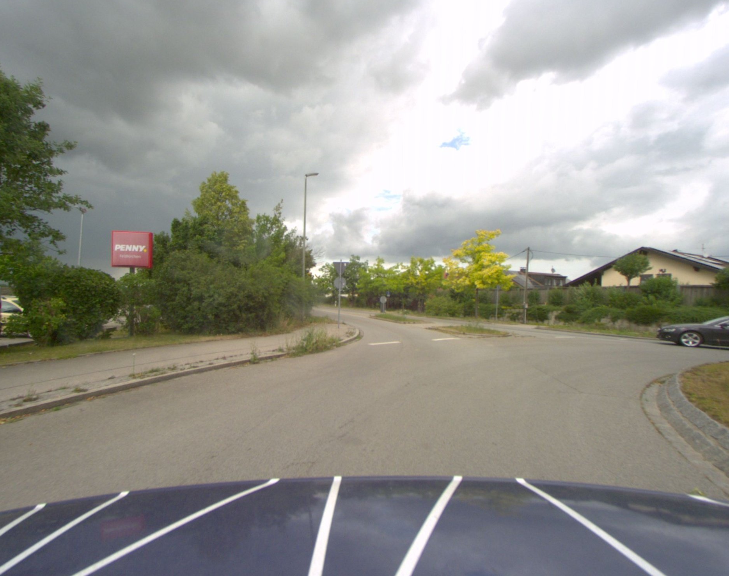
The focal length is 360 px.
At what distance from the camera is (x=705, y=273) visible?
37232mm

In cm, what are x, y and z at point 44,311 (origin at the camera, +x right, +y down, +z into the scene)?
(-770, 56, 793)

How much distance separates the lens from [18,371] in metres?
6.38

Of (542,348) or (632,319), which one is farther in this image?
(632,319)

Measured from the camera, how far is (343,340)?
13734 millimetres

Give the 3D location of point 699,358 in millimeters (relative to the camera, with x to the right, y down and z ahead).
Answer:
(11602, 2466, 13274)

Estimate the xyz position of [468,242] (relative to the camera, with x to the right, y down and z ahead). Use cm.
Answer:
(834, -366, 2996)

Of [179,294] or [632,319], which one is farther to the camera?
[632,319]

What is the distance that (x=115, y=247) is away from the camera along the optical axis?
1435 centimetres

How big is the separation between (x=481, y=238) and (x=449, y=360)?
2113 centimetres

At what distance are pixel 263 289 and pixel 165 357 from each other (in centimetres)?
471

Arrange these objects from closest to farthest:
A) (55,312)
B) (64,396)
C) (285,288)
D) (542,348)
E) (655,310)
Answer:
(64,396) < (55,312) < (542,348) < (285,288) < (655,310)

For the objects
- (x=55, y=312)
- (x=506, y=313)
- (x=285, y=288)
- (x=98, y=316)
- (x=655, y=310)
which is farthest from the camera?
(x=506, y=313)

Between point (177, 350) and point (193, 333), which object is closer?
point (177, 350)

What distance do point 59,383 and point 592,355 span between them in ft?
48.9

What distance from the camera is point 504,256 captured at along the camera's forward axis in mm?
28059

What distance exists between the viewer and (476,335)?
57.9 ft

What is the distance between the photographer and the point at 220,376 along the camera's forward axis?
24.2ft

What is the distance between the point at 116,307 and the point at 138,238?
202 inches

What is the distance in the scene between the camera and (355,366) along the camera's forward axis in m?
9.17

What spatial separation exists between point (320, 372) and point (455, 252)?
25.6 meters

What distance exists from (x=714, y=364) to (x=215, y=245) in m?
19.7

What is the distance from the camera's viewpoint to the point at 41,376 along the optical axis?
6149mm
